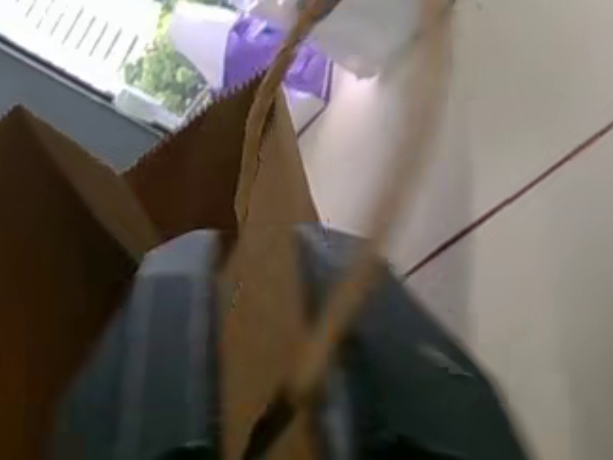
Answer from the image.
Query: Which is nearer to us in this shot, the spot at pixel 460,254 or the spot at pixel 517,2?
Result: The spot at pixel 460,254 is closer to the camera.
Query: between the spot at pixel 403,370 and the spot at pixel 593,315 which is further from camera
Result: The farther one is the spot at pixel 593,315.
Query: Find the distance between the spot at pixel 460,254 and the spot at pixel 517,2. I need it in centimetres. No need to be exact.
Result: About 13 cm apart.
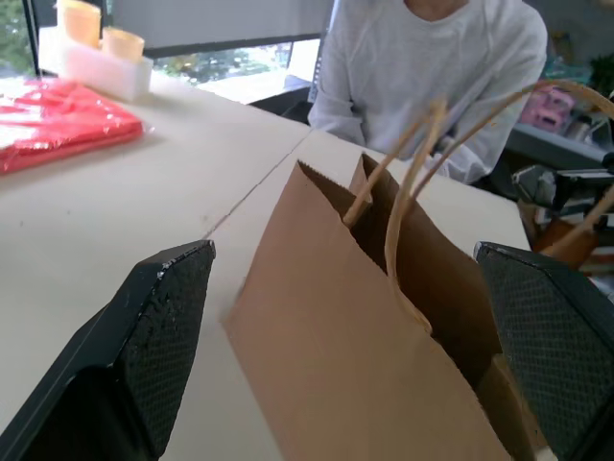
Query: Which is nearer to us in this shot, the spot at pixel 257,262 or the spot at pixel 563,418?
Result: The spot at pixel 563,418 is closer to the camera.
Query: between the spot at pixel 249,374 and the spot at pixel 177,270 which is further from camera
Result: The farther one is the spot at pixel 249,374.
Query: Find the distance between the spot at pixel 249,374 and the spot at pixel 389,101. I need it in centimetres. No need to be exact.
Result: About 75 cm apart.
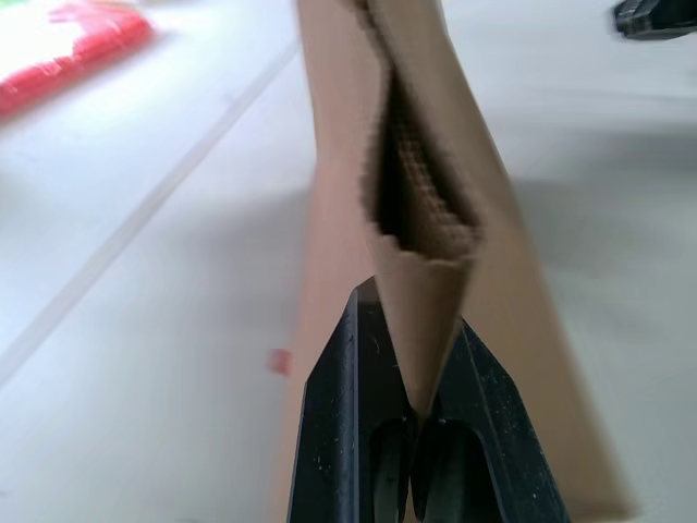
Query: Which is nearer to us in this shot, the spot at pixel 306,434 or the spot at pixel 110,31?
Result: The spot at pixel 306,434 is closer to the camera.
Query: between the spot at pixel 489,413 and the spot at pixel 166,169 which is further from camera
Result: The farther one is the spot at pixel 166,169.
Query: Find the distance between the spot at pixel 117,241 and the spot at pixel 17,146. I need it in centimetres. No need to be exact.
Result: About 18 cm apart.
